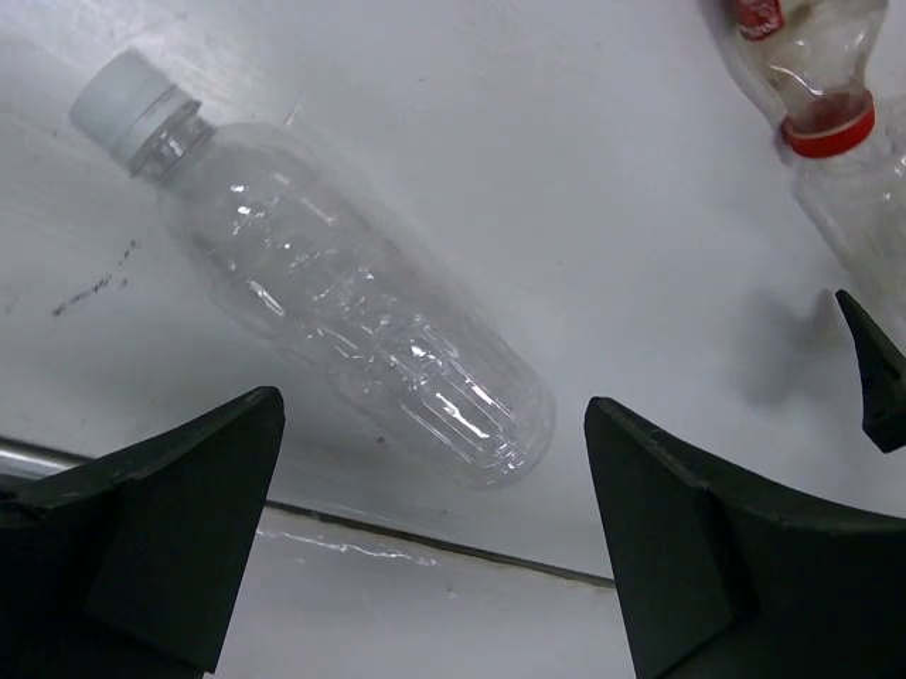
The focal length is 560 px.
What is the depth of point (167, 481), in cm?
9.3
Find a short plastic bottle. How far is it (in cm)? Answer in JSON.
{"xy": [285, 248], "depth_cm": 23.0}
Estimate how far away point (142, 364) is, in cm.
22.1
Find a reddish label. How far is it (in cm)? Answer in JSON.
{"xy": [756, 28], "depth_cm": 26.0}
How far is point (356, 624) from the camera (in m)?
0.298
